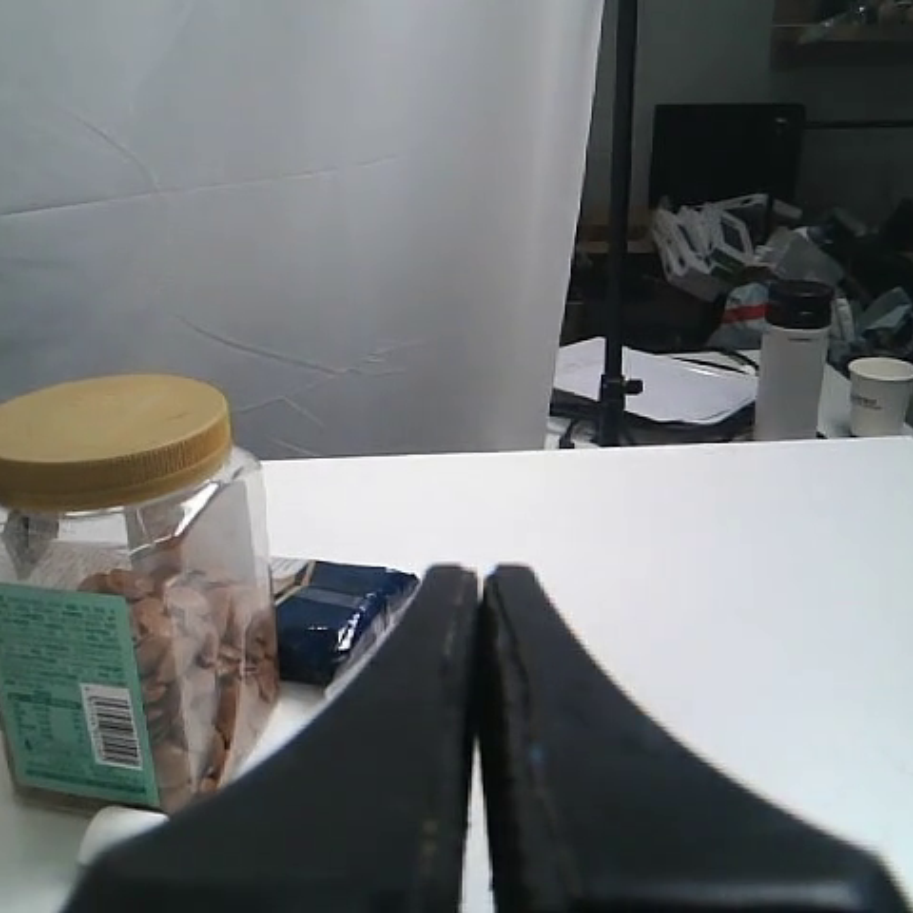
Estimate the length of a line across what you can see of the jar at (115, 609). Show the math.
True span ≈ 17.5 cm
Endpoints: (96, 379), (133, 806)
Span in the image = sqrt((133 - 96)^2 + (806 - 379)^2) = 429 px
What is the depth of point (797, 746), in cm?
41.6
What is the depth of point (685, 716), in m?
0.435
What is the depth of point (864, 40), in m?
3.383
